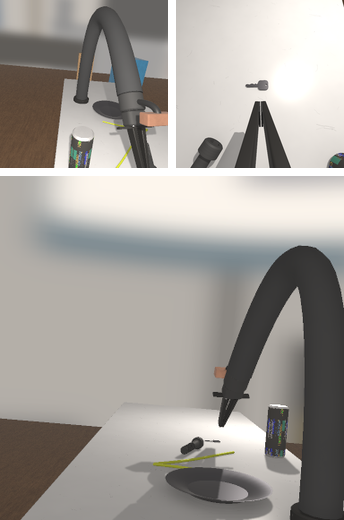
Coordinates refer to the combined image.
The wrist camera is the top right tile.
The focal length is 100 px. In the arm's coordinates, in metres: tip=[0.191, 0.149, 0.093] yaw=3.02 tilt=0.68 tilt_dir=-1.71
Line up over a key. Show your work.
Key: at (259, 85)
Spot straight below the gripper: (260, 112)
Offset right in the picture: about 0.001 m
Offset up in the picture: about 0.052 m
Picture right, in the arm's axes = (cos(yaw), sin(yaw)) = (cos(3.02), sin(3.02)) = (-0.993, 0.121)
Picture up, in the arm's axes = (-sin(yaw), cos(yaw)) = (-0.121, -0.993)
Move = offset right * picture right + offset up * picture up = 0.001 * (-0.993, 0.121) + 0.052 * (-0.121, -0.993) = (-0.007, -0.052) m
Goal = tip + move = (0.191, 0.149) + (-0.007, -0.052) = (0.184, 0.097) m
Distance to move = sqrt((-0.007)^2 + (-0.052)^2) = 0.052 m
Already lined up (within 0.02 m)? 0.052 >= 0.02, so no
